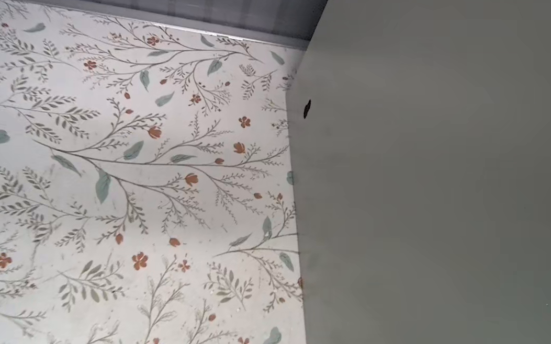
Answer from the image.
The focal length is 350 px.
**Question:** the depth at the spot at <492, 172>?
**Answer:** 175 millimetres

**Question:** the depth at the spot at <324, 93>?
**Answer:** 375 millimetres

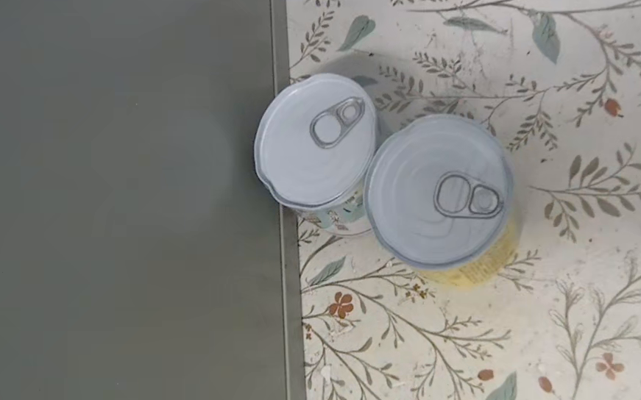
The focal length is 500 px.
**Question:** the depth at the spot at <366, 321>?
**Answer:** 298 millimetres

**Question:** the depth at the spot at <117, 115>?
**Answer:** 212 millimetres

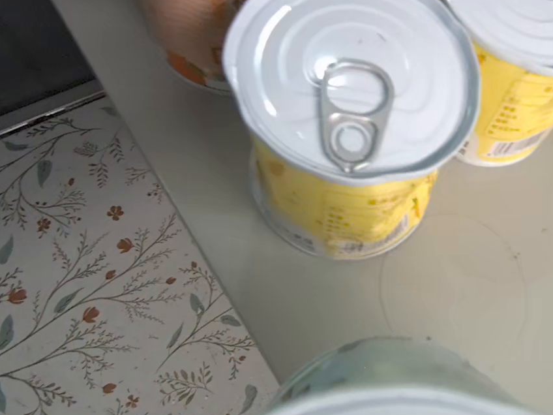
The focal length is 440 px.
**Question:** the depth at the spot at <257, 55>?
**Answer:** 132 millimetres

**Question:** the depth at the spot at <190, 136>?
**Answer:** 193 millimetres

